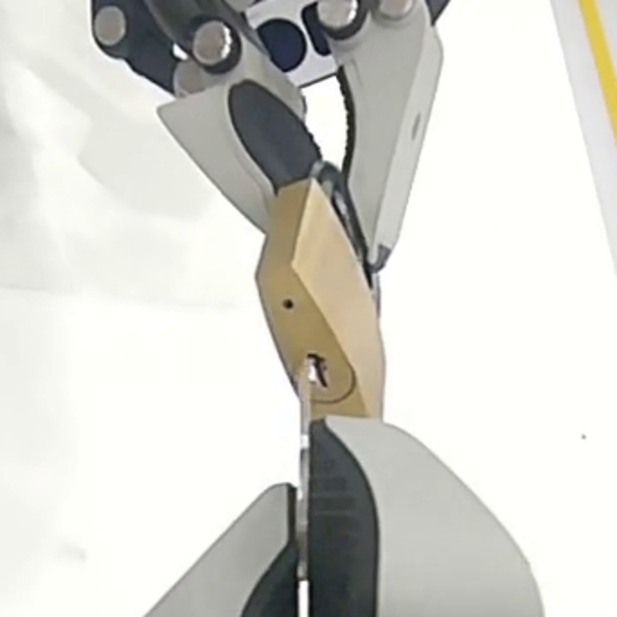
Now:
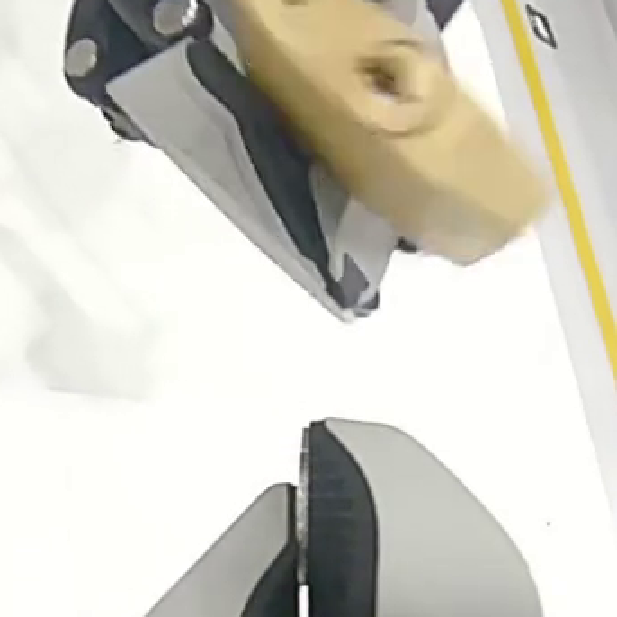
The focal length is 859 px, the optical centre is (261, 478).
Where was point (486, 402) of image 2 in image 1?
[519, 305]
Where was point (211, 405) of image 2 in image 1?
[215, 311]
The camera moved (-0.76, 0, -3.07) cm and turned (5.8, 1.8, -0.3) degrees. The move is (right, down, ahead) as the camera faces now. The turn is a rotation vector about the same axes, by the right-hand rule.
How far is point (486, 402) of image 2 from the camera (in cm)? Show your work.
In image 1: (519, 305)
Lens distortion: small
With the camera's turn undone = (519, 305) rotated by (-5.8, -1.8, 0.3) degrees = (487, 396)
Disparity in y = 396 - 402 = -6 px, too small to triangulate
Depth ≈ 51.5 cm
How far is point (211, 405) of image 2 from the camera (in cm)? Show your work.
In image 1: (215, 311)
Lens distortion: small
With the camera's turn undone = (215, 311) rotated by (-5.8, -1.8, 0.3) degrees = (189, 399)
Disparity in x = 189 - 211 = -22 px
Pixels from centre = 189 - 261 = -72 px
Depth = (focal length * move right - pixels from centre * move ahead) / disparity = (859 * (-0.76) - (-72) * (-3.07)) / (-22) = (-652.84 - 221.04) / (-22) = -873.88 / (-22) = 39.7 cm
